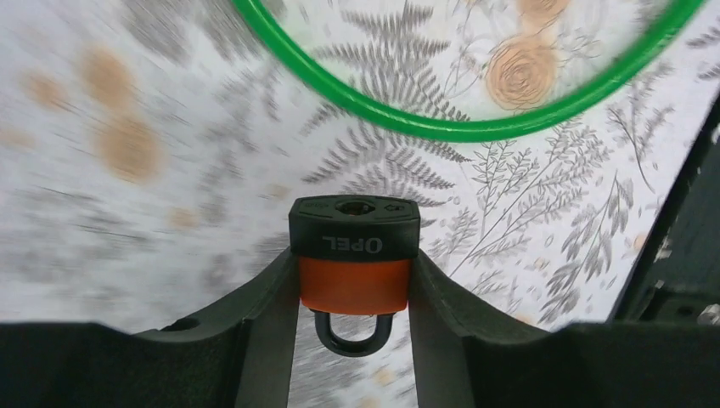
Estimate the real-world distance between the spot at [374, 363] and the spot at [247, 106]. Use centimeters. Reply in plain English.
The spot at [247, 106] lies at a distance from the spot at [374, 363] of about 20cm.

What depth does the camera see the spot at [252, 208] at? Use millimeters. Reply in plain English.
The spot at [252, 208] appears at a camera distance of 232mm.

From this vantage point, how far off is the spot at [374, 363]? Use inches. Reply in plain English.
The spot at [374, 363] is at a depth of 11in.

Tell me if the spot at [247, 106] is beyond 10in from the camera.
nope

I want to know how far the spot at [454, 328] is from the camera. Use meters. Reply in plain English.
Along the camera's viewing axis, the spot at [454, 328] is 0.07m out.

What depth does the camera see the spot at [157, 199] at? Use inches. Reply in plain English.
The distance from the camera to the spot at [157, 199] is 9in.

